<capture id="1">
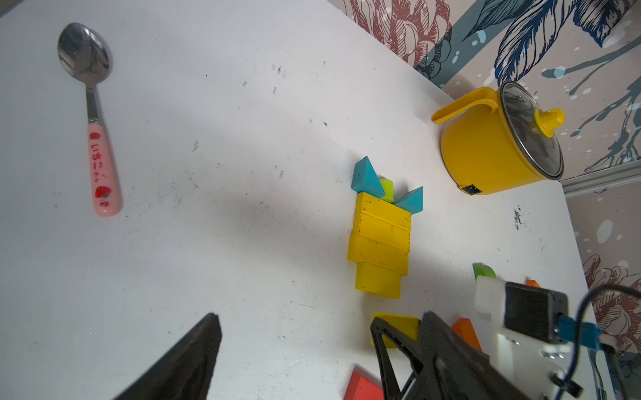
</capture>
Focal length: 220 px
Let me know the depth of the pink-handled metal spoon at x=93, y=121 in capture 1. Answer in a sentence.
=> From where the picture was taken, the pink-handled metal spoon at x=93, y=121 in capture 1 is about 20.5 cm away.
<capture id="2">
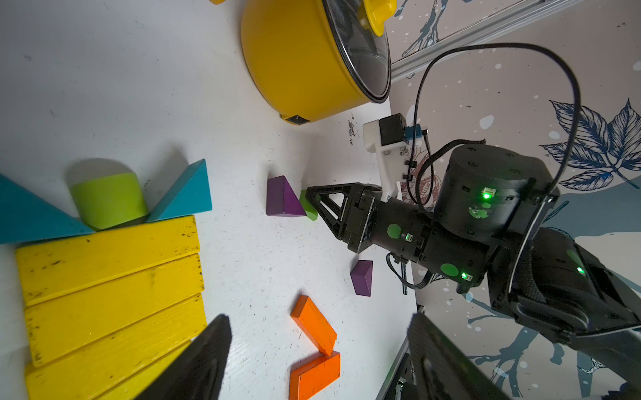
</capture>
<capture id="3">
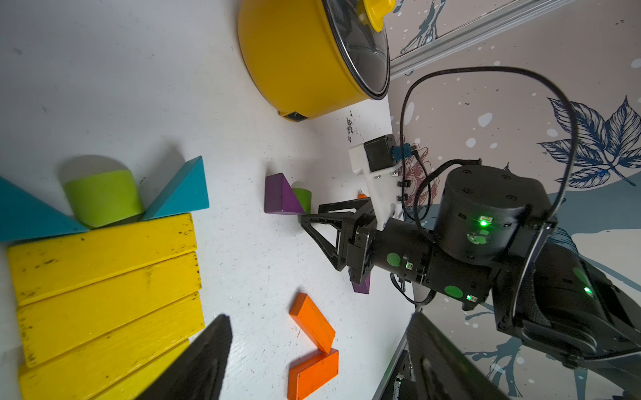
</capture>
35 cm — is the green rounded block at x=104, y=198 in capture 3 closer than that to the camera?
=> Yes.
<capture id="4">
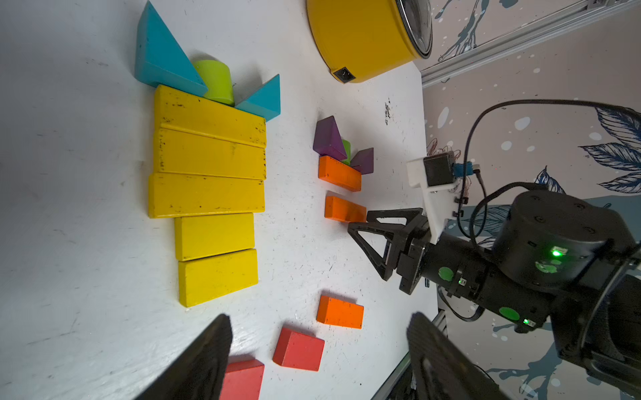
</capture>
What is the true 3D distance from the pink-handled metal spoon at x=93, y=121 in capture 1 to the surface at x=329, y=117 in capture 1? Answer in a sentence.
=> The surface at x=329, y=117 in capture 1 lies at a distance from the pink-handled metal spoon at x=93, y=121 in capture 1 of about 26.8 cm.
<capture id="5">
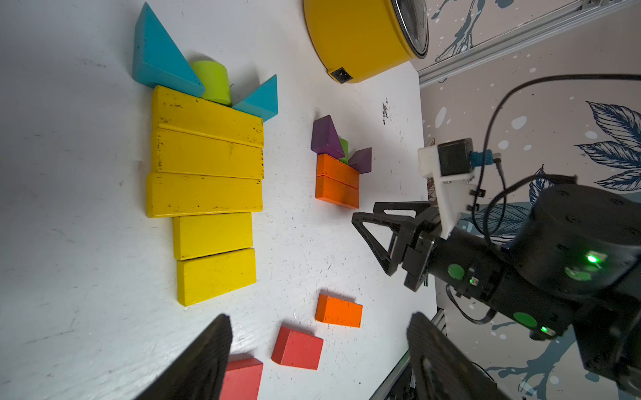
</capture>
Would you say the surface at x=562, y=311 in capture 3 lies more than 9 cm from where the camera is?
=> Yes.
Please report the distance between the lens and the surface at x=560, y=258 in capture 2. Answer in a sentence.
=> From the lens, the surface at x=560, y=258 in capture 2 is about 19.6 cm away.
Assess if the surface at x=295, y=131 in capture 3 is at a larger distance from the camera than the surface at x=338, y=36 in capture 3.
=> Yes.
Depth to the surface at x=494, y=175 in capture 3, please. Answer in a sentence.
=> The camera sees the surface at x=494, y=175 in capture 3 at a depth of 18.6 cm.
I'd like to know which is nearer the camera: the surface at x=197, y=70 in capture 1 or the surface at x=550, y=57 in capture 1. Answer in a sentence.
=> Of the surface at x=550, y=57 in capture 1 and the surface at x=197, y=70 in capture 1, the one nearer the lens is the surface at x=197, y=70 in capture 1.
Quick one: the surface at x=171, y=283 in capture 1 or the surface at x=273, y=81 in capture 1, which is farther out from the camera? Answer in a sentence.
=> From the camera's viewpoint, the farther of the surface at x=273, y=81 in capture 1 and the surface at x=171, y=283 in capture 1 is the surface at x=273, y=81 in capture 1.
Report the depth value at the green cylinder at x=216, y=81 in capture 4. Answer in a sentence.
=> The depth at the green cylinder at x=216, y=81 in capture 4 is 18.9 cm.
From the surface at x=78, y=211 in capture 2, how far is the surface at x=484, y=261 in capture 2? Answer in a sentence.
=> The distance separating the surface at x=78, y=211 in capture 2 and the surface at x=484, y=261 in capture 2 is roughly 31.0 cm.
